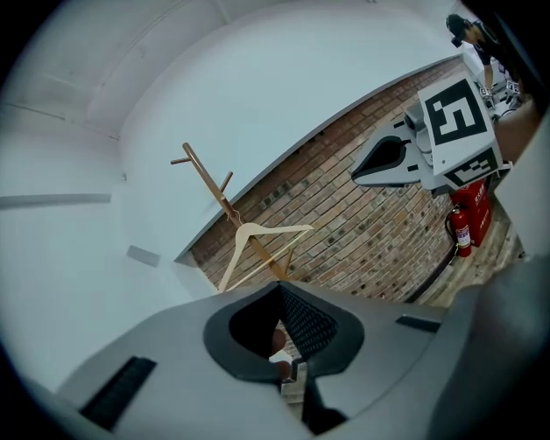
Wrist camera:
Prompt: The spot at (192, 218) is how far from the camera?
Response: About 68.6 centimetres.

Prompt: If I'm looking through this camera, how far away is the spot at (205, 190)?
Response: About 65.1 centimetres.

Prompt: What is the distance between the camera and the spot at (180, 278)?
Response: About 73.9 centimetres.

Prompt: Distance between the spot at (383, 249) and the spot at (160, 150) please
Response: About 158.0 centimetres.

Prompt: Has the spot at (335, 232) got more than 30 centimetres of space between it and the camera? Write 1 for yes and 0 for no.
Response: 1

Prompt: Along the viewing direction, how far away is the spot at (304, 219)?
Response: About 72.8 centimetres.

